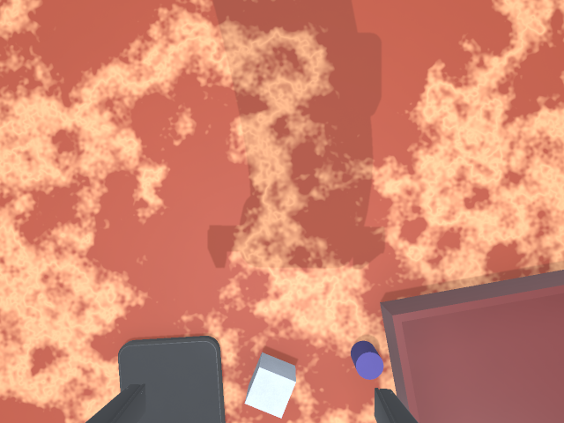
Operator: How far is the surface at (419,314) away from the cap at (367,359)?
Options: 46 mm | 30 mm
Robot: 46 mm
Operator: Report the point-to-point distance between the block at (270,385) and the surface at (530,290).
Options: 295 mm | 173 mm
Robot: 173 mm
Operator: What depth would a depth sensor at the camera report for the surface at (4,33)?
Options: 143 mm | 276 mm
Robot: 276 mm
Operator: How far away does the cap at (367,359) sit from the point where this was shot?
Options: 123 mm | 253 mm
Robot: 253 mm
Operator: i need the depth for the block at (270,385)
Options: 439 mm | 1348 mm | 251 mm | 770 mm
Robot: 251 mm
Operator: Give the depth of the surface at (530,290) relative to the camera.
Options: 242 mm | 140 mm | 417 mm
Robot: 242 mm
